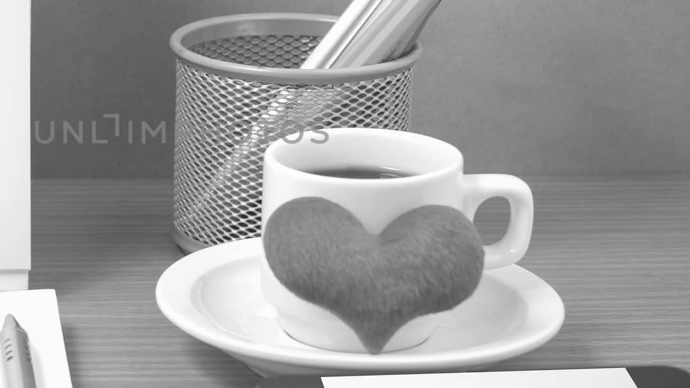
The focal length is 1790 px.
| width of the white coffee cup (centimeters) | 7 |
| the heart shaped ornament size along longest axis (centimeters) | 7 |
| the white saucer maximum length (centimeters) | 13 |
